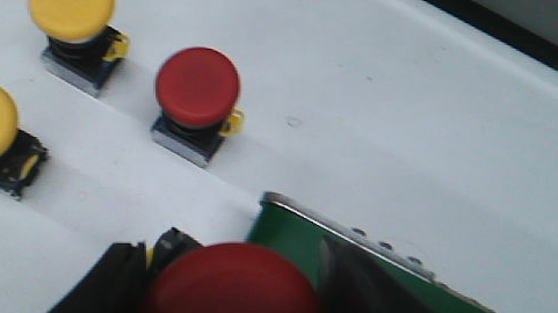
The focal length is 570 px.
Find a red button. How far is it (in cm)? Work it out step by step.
Pixel: (198, 80)
Edge pixels: (156, 88), (238, 88)
Size in pixels = 238 - 156 = 82 px
Real size ≈ 3.7 cm
Depth = focal length × real size / size in pixels = 570 × 3.7 / 82 = 25.7 cm
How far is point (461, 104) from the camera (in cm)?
35.4
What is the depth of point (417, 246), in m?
0.325
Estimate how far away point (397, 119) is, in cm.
34.5
